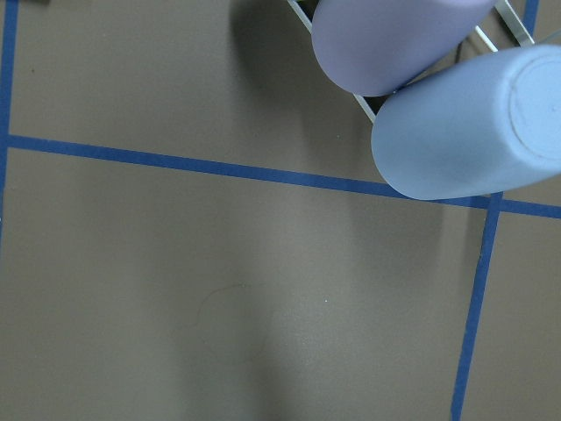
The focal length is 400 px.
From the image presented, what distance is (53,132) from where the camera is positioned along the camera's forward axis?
0.320 m

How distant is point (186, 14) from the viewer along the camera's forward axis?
31.0 centimetres

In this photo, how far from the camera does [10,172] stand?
1.060 ft

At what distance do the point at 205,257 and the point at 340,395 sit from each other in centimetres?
16.3

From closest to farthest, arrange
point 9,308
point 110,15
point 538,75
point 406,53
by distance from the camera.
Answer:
point 538,75 → point 406,53 → point 110,15 → point 9,308

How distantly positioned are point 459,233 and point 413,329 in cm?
8.8

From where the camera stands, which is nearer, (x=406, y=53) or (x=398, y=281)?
(x=406, y=53)

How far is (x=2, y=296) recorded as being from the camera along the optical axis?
33.4cm

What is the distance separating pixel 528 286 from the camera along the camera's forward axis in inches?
13.12

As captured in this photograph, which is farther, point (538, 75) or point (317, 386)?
point (317, 386)

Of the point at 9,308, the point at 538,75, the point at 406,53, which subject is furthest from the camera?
the point at 9,308

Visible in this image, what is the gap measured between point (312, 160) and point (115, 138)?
0.157 metres

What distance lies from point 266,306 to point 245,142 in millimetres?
135

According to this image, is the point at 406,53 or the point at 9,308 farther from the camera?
the point at 9,308

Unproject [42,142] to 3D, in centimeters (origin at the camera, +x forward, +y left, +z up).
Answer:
(32.1, 18.9, 5.3)

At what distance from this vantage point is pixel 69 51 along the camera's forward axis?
31.3 cm

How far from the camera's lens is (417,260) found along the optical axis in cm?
33.1

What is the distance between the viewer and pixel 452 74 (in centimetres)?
19.3

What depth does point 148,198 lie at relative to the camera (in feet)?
1.066

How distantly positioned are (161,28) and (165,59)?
23mm

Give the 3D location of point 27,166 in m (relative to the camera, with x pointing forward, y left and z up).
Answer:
(0.323, 0.202, 0.034)

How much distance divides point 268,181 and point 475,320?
20.7cm

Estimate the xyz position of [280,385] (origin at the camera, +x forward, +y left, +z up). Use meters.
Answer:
(0.342, 0.000, -0.149)
